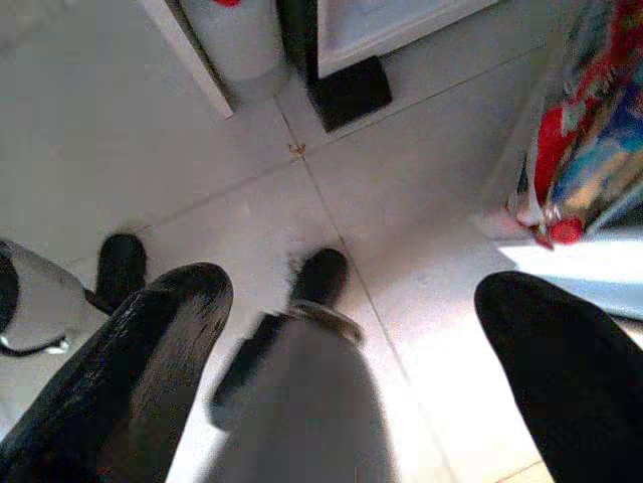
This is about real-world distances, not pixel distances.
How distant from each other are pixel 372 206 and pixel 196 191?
0.265 meters

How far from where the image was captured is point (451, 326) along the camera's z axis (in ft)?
1.966

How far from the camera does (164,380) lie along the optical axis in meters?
0.069

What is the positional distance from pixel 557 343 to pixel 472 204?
556mm

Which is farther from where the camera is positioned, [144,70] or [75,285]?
[144,70]

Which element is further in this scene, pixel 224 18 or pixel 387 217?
pixel 387 217

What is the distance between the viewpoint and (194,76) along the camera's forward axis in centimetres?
48.5

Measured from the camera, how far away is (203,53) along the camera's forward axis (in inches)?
18.66

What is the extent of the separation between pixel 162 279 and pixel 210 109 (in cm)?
57.4

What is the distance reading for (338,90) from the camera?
56.8cm

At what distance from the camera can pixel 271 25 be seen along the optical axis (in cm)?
45.8

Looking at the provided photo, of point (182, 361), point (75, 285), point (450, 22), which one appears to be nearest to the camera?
point (182, 361)

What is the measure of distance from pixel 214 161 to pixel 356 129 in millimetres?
217

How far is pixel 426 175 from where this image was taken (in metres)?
0.601

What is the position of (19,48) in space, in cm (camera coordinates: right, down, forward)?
(-46.2, -29.1, 62.1)

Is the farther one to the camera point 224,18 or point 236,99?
point 236,99

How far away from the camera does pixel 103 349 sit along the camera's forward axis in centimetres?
6.4

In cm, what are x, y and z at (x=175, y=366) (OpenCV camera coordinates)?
(-2.6, 2.3, 7.3)

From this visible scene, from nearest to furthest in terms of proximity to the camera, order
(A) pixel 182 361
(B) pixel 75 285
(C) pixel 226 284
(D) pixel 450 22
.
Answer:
(A) pixel 182 361 → (C) pixel 226 284 → (B) pixel 75 285 → (D) pixel 450 22

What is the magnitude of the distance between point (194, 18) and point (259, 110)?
20.6 cm

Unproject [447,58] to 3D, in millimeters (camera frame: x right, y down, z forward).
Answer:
(185, -263, 592)

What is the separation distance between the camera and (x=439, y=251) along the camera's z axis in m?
0.601

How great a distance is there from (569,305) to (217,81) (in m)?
0.541
